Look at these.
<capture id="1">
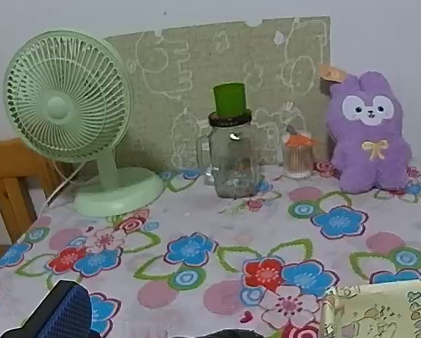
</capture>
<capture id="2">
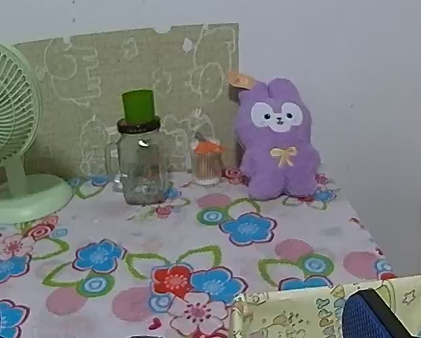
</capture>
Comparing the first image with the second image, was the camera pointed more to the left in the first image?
yes

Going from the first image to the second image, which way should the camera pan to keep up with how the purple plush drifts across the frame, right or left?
left

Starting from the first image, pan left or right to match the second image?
right

